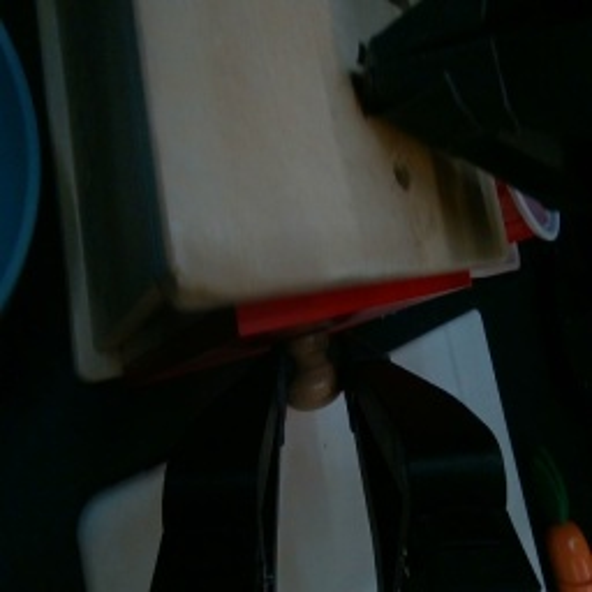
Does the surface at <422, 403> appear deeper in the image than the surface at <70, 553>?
no

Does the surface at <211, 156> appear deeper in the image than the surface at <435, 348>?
no

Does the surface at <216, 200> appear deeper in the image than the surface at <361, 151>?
no

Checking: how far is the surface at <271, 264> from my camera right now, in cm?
It's roughly 7 centimetres from the lens.

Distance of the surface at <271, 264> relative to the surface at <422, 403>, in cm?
Straight line: 5 centimetres.

